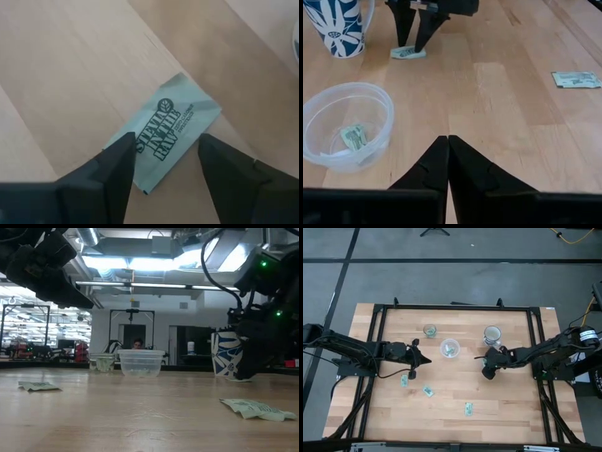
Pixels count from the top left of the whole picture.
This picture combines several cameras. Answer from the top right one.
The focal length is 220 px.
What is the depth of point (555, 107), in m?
0.274
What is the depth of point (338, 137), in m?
0.268
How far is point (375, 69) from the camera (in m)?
0.364
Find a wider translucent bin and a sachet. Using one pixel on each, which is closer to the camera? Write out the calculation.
Wider translucent bin: at (311, 119), depth ≈ 24.5 cm
Sachet: at (407, 52), depth ≈ 38.4 cm
Compare the depths: 24.5 < 38.4
Answer: wider translucent bin
